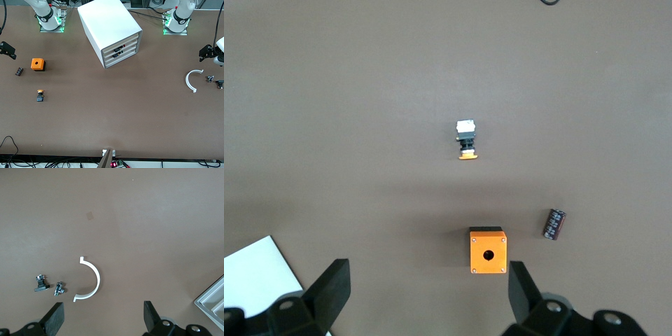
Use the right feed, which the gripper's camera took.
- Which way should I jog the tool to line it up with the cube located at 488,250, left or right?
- right
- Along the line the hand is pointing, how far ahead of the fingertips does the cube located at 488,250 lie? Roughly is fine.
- 36 centimeters
